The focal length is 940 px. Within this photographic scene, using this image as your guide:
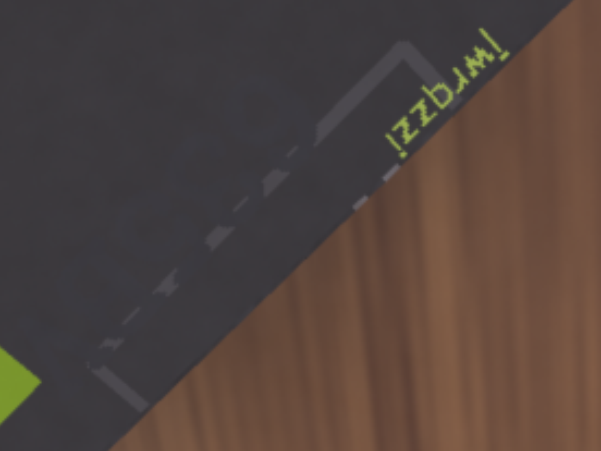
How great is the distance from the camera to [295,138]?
0.365ft

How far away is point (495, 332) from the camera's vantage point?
0.156m

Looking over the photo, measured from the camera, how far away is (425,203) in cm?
15.0

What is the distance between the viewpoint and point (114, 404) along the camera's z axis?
0.119 metres

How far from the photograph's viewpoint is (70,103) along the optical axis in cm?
11.0

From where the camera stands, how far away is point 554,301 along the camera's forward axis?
0.508 feet

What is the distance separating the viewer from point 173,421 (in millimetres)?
159

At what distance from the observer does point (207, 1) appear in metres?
0.107
